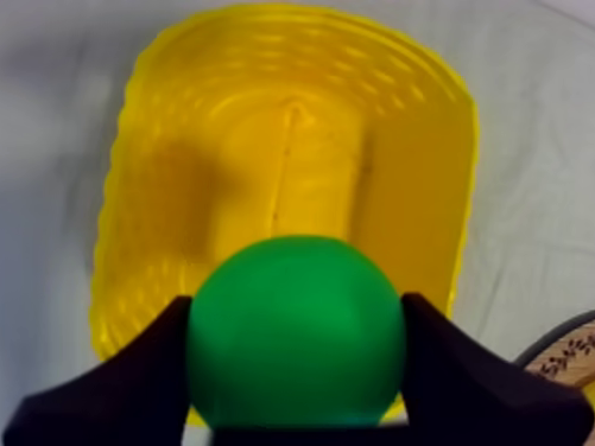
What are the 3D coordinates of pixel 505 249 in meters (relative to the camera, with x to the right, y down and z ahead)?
(0.175, 0.022, 0.359)

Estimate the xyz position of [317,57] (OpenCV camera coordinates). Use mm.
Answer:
(13, -105, 278)

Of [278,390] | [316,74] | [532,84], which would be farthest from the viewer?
[532,84]

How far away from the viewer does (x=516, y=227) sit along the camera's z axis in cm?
36.0

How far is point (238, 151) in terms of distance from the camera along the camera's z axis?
0.324 m

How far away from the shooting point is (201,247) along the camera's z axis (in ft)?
1.076

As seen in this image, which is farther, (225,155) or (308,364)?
(225,155)

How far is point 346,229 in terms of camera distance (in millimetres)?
340

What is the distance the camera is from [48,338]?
0.322 meters

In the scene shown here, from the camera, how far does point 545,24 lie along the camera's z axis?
0.354 metres

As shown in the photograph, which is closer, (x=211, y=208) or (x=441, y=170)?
(x=441, y=170)

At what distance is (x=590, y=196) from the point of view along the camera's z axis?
366 mm

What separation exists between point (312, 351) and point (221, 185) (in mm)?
229

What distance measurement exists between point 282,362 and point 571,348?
361mm

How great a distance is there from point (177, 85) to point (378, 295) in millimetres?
190

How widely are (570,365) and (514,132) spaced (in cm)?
22.1

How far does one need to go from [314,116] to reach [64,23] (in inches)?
8.58

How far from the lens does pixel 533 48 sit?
0.354 m

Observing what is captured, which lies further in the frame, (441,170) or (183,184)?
(183,184)

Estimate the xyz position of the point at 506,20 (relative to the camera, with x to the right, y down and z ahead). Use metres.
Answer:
(0.187, -0.181, 0.350)

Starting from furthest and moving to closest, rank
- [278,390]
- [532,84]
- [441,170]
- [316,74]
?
[532,84]
[316,74]
[441,170]
[278,390]

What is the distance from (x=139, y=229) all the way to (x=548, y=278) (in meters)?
0.336

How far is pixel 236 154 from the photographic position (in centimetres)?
32.4
